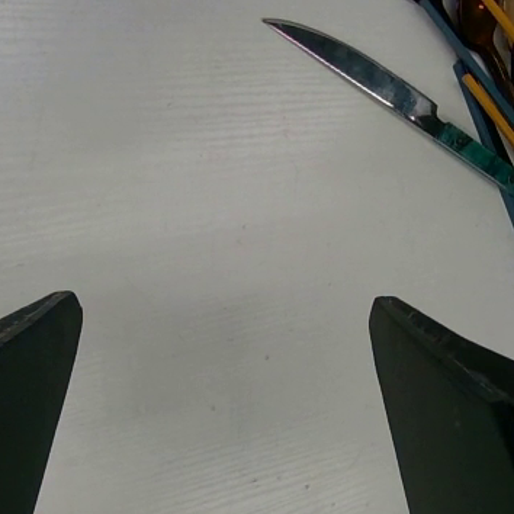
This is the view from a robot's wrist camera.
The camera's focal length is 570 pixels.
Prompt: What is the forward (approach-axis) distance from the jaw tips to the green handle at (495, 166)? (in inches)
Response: 6.4 in

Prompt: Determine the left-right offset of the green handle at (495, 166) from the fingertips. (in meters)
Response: right: 0.150 m

